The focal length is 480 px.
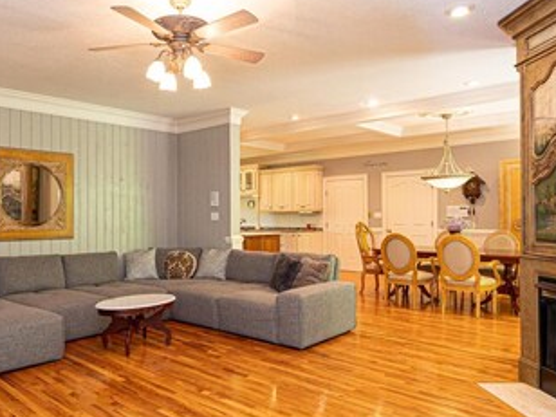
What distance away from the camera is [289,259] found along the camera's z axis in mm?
5369

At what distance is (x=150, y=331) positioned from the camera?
16.3ft

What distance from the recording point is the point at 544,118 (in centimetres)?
351

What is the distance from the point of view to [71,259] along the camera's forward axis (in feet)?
17.7

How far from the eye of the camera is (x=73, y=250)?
574 cm

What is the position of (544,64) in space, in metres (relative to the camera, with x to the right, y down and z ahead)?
(1.72, -0.95, 3.49)

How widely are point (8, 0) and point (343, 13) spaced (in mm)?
2231

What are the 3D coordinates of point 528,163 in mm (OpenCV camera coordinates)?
(1720, -315, 3694)

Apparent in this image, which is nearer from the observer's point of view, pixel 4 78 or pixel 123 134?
pixel 4 78

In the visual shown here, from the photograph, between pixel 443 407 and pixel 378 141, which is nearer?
pixel 443 407

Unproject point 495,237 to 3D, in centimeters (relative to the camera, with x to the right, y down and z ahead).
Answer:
(287, 40, 702)

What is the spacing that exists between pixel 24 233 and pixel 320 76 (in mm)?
3724

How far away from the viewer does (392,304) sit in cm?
691

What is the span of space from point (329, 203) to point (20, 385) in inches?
325

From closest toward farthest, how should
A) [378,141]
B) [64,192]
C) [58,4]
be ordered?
1. [58,4]
2. [64,192]
3. [378,141]

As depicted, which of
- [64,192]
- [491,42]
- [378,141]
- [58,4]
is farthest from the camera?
[378,141]

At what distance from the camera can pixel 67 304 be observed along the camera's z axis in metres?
4.43

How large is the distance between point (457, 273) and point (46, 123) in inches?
208

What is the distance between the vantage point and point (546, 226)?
3.50m

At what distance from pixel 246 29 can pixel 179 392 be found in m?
2.70

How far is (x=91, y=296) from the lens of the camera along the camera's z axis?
4.75 metres

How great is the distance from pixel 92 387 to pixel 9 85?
3.38 m

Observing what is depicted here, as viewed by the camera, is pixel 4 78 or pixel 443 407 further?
pixel 4 78
